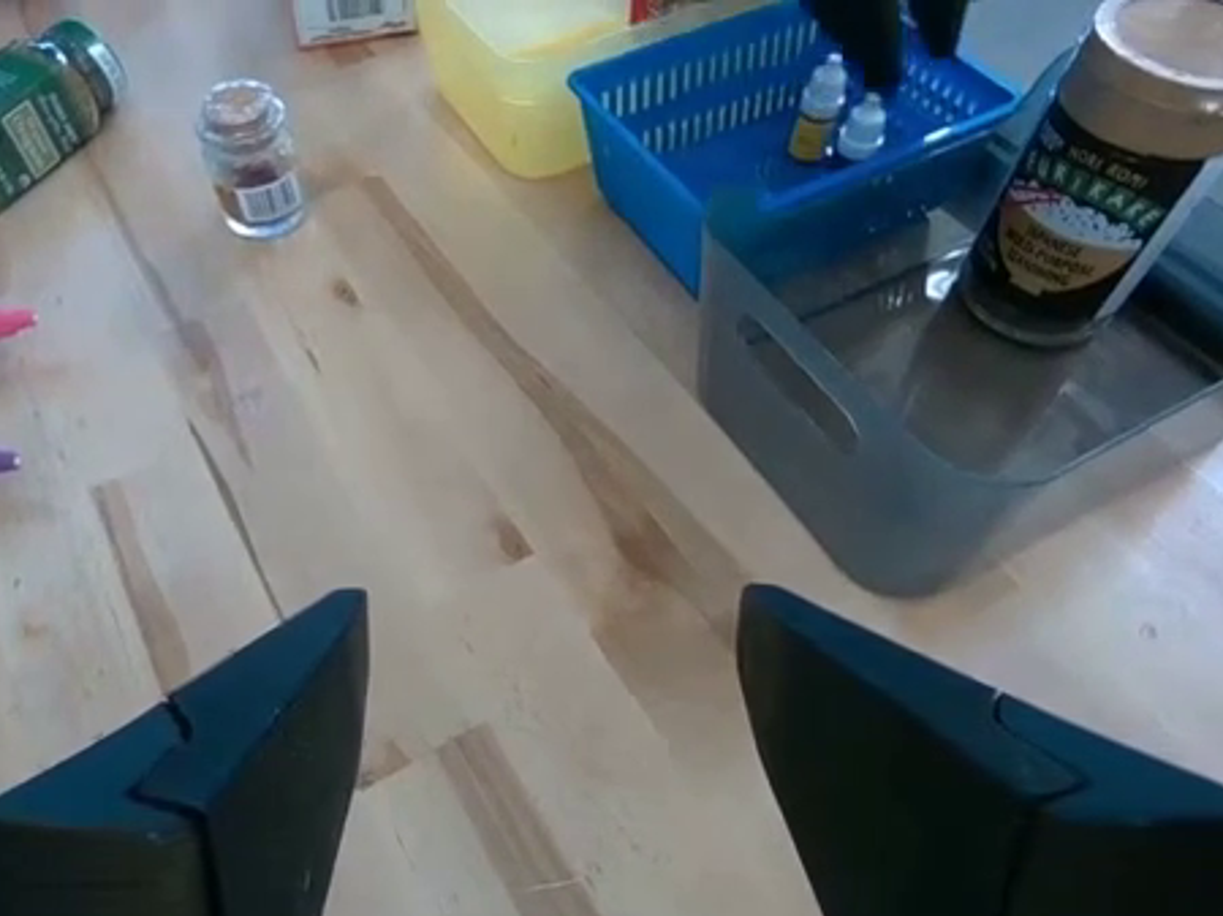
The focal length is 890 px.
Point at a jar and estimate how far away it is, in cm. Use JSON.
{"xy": [243, 118], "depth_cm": 37.2}
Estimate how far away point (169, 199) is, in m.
0.43
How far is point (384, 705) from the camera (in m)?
0.28
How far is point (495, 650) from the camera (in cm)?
29.0
